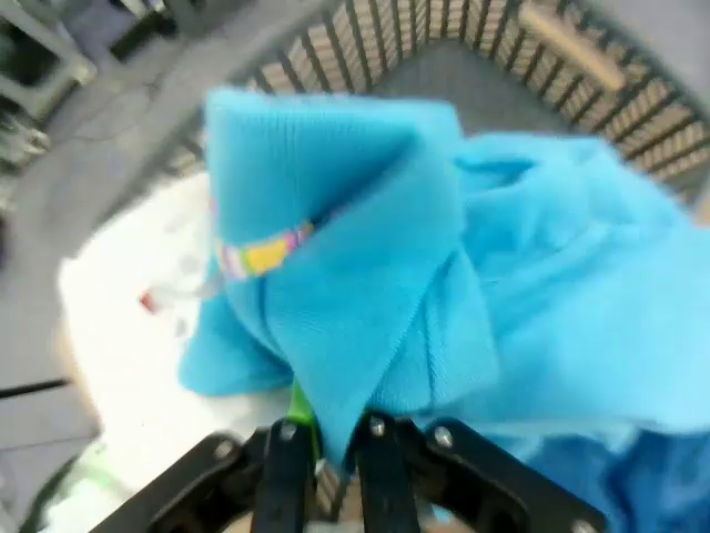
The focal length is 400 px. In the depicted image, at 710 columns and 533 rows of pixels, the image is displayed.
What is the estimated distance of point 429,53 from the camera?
0.292m

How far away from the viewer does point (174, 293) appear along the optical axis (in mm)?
176

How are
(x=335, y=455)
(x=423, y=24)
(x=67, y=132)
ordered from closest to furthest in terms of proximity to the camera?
(x=335, y=455)
(x=423, y=24)
(x=67, y=132)

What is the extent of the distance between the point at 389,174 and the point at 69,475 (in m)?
0.680

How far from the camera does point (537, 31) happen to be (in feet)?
0.705

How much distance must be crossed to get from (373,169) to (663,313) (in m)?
0.104

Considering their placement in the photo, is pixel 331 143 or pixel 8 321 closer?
pixel 331 143

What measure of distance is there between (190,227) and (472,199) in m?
0.141

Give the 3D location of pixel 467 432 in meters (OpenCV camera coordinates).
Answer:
(0.029, 0.041, 0.098)

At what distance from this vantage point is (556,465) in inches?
8.04

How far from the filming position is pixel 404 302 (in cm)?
10.6

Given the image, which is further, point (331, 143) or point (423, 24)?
point (423, 24)

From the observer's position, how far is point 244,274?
10.9 cm

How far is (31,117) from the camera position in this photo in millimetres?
1272

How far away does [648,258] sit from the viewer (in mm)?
115

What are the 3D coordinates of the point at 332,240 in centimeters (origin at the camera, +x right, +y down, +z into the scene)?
(-0.6, -1.0, 10.3)

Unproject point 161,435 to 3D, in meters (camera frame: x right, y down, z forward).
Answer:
(-0.084, 0.068, 0.152)

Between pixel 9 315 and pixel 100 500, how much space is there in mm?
1564

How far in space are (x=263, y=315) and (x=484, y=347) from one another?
63 millimetres

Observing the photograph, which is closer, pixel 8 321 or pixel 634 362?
pixel 634 362

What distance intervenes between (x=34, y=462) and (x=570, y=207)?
202.9cm

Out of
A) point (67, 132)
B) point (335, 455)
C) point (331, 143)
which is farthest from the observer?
point (67, 132)

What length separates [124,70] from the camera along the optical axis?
139.2 cm
